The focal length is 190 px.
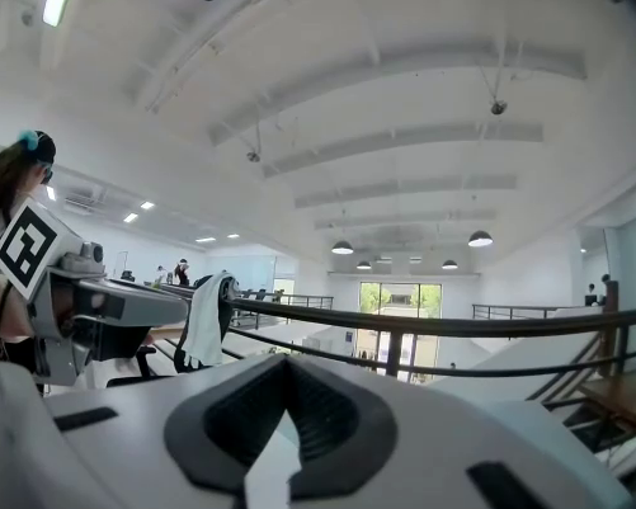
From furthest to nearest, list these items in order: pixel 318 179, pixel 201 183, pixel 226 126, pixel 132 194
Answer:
pixel 318 179
pixel 201 183
pixel 226 126
pixel 132 194

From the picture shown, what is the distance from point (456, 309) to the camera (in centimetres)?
531.7

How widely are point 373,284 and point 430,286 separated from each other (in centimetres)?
183.4

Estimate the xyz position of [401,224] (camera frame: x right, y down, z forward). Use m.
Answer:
(2.351, -0.857, 5.202)

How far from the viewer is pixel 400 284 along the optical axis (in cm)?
584.1

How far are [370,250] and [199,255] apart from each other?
5625mm

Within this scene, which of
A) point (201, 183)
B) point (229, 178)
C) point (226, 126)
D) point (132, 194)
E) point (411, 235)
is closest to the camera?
point (132, 194)

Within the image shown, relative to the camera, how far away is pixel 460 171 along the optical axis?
3467 millimetres

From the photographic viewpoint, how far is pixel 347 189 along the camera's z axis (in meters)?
4.68

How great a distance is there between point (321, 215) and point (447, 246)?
164.78 inches

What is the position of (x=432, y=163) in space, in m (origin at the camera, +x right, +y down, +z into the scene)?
(2.303, -1.823, 3.411)

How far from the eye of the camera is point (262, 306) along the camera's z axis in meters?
1.06

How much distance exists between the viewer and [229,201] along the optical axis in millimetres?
3421

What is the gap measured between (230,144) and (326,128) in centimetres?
173.3

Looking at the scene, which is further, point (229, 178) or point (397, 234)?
point (397, 234)

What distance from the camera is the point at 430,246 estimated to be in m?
5.82

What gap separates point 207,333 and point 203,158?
3363 mm

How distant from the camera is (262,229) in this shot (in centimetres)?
413.0

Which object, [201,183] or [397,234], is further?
[397,234]

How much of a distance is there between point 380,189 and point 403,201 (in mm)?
720

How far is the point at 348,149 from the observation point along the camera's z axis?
3.31m

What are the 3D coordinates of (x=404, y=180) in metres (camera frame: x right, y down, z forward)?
(1.989, -1.682, 4.127)

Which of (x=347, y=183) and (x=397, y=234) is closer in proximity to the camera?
(x=347, y=183)
